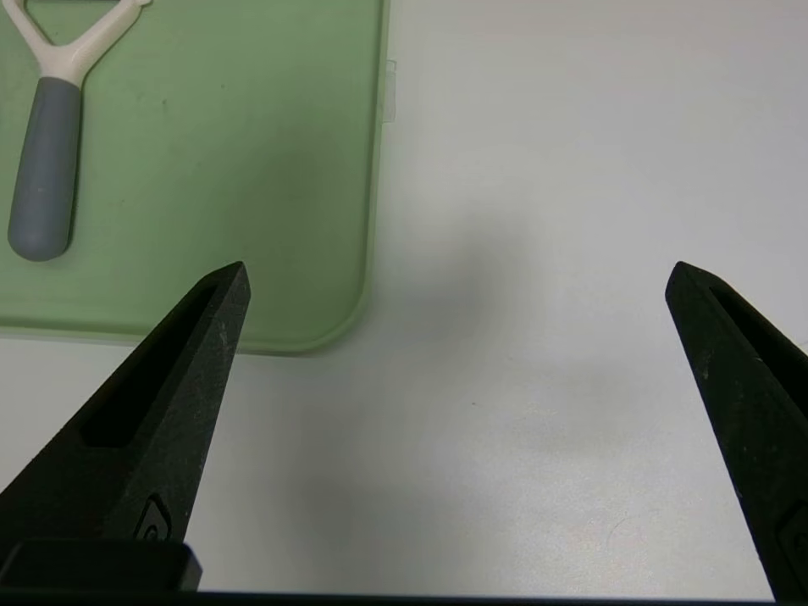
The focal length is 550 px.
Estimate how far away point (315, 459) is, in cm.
24.8
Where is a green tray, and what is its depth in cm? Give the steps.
Pixel: (243, 164)
Endpoints: (123, 35), (123, 334)
Span in pixels = 334 − 35 = 299 px
True span ≈ 14.8 cm
Depth = focal length × true span / span in pixels = 550 × 14.8 / 299 = 27.2 cm
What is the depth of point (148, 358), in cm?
8.5
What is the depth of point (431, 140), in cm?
25.8
